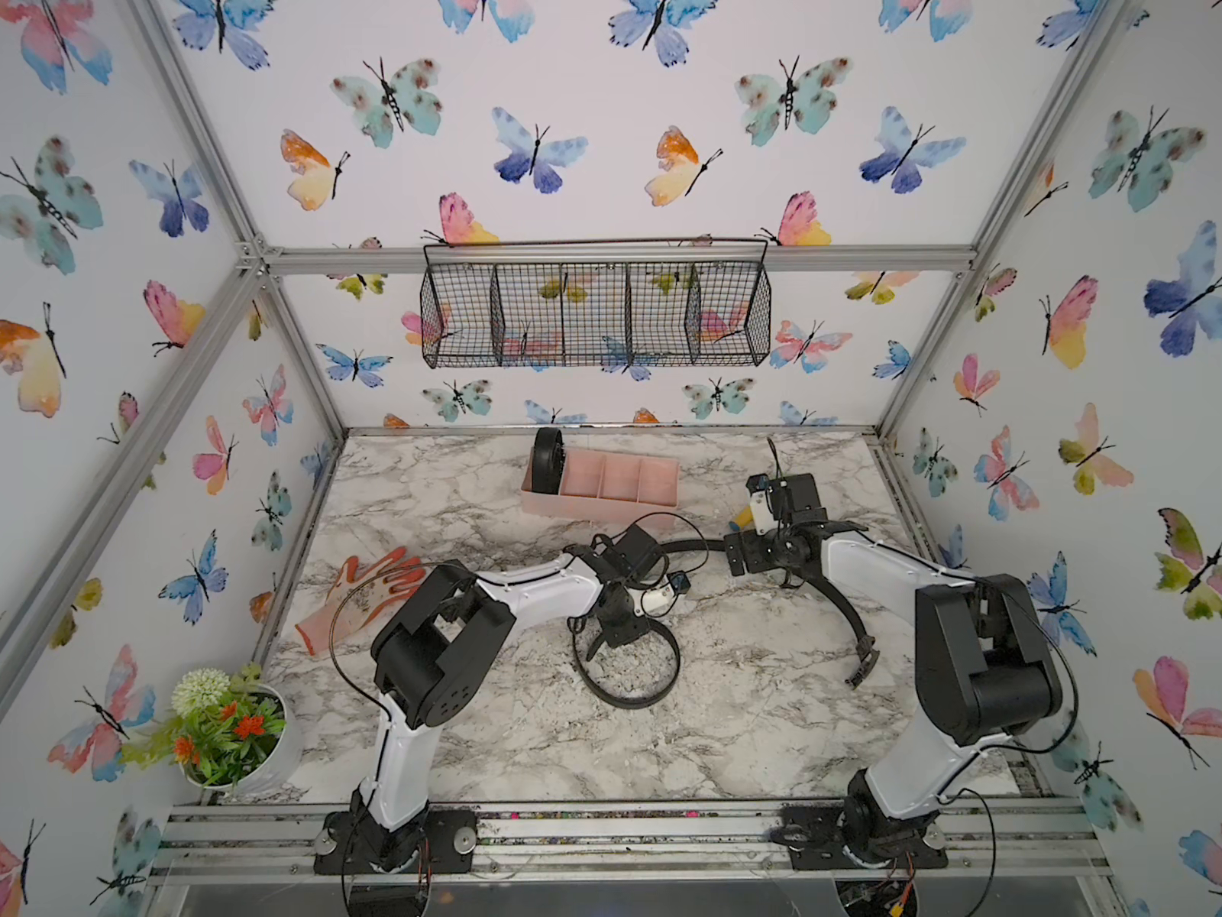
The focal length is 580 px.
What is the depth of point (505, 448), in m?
1.23
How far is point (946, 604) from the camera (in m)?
0.49
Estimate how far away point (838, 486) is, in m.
1.14
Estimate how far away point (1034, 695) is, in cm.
48.2
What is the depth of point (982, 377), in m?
0.98
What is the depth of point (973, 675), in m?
0.48
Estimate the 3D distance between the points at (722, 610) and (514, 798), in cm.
43.5
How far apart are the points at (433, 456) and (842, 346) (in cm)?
84.6
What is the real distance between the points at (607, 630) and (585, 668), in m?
0.09
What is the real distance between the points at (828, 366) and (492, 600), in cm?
91.7
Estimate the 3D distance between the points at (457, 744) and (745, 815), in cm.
41.3
